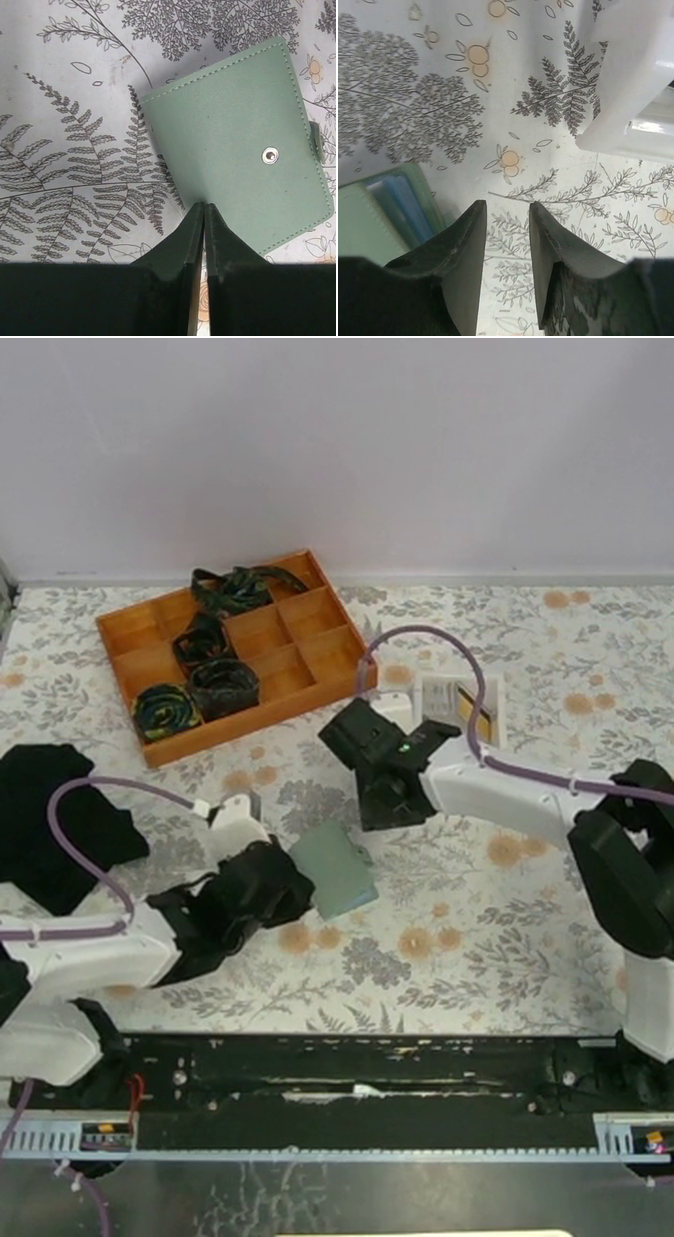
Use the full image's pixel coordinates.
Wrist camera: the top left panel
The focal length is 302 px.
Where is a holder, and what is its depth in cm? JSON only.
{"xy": [233, 140], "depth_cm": 15.1}
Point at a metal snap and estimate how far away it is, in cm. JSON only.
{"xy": [269, 155], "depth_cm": 15.8}
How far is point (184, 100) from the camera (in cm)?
13.9
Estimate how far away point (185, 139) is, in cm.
14.4
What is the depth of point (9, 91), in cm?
12.2
